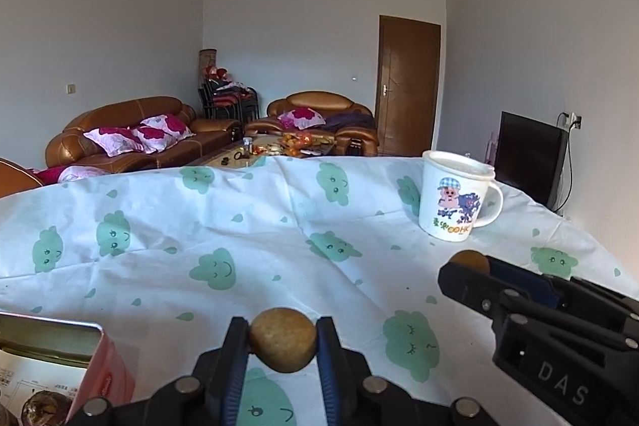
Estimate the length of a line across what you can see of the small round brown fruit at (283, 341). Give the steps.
True size ≈ 2.5 cm
Edge pixels: (283, 307), (283, 373)
Apparent size = 373 − 307 = 66 px
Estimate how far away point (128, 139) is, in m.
2.073
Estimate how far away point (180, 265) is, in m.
0.293
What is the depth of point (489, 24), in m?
1.990
